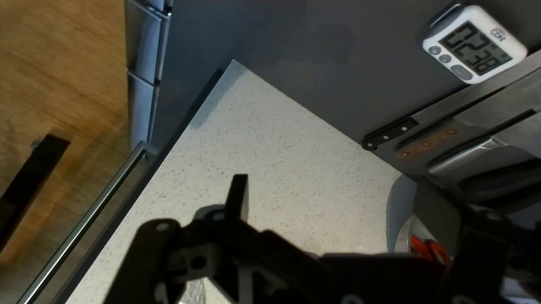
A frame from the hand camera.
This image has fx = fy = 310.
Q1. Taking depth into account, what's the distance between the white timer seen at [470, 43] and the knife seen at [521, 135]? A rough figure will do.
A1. 0.16 m

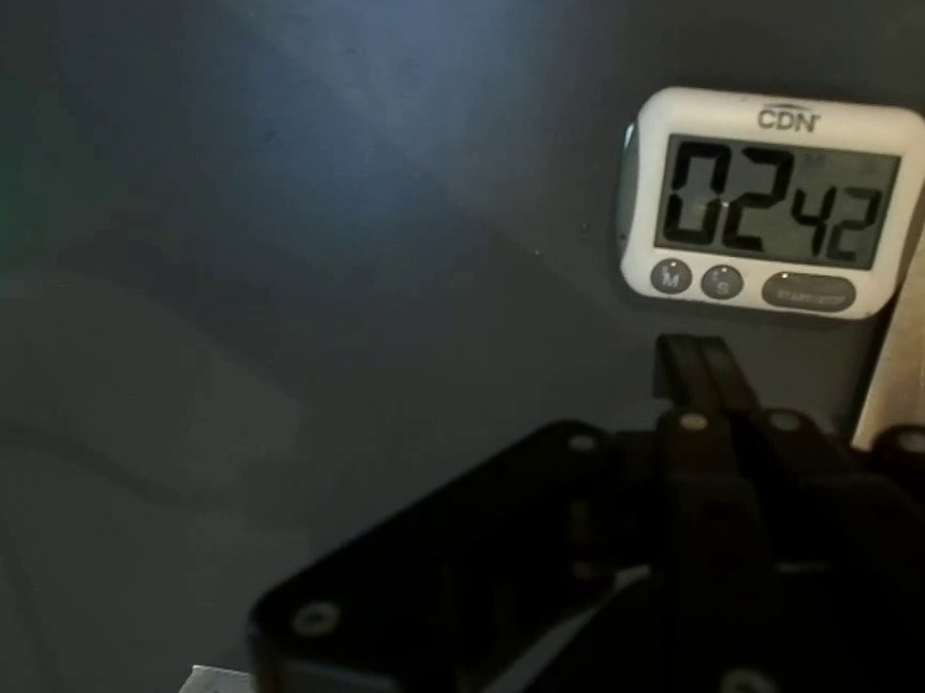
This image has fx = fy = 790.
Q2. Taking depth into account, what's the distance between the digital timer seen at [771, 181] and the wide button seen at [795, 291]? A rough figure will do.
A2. 0.03 m

